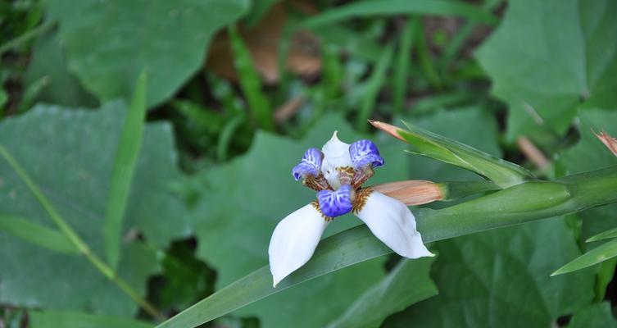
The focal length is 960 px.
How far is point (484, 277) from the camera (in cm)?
36.1
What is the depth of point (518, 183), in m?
0.281
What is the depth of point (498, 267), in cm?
36.2
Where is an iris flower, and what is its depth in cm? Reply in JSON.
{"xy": [338, 202], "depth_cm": 27.8}
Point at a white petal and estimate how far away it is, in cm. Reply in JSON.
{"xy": [295, 241], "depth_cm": 27.8}
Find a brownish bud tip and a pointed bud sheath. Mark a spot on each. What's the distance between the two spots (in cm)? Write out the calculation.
Brownish bud tip: at (411, 191), depth ~ 28.6 cm
Pointed bud sheath: at (458, 155), depth ~ 28.3 cm
Gap in the image plane ~ 1.7 cm
Depth gap = 28.6 - 28.3 = 0.3 cm
Total distance = sqrt(gap in the image plane**2 + depth gap**2) = sqrt(1.7**2 + 0.3**2) = 1.7 cm
